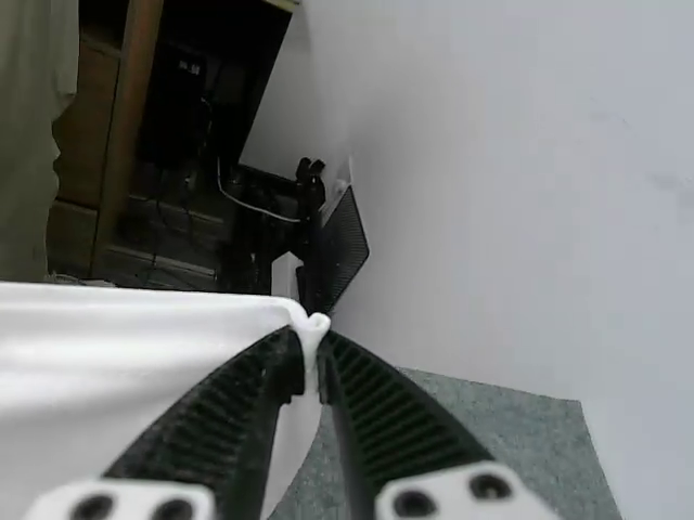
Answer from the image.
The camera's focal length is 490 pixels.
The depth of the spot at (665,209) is 448 mm.
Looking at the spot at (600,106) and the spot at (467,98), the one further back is the spot at (467,98).
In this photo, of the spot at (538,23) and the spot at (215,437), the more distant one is the spot at (538,23).
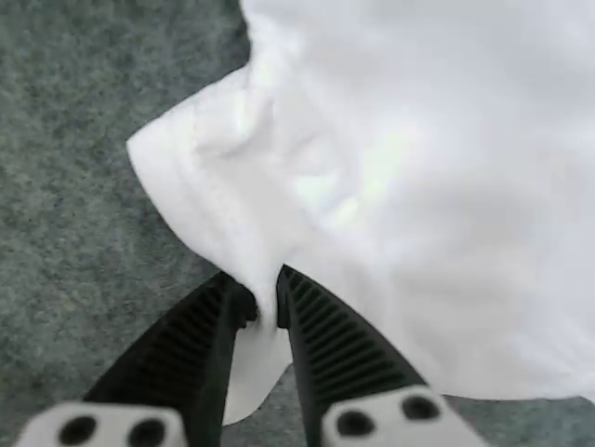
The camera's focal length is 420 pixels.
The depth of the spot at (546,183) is 142 mm.
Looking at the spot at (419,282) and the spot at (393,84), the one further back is the spot at (419,282).
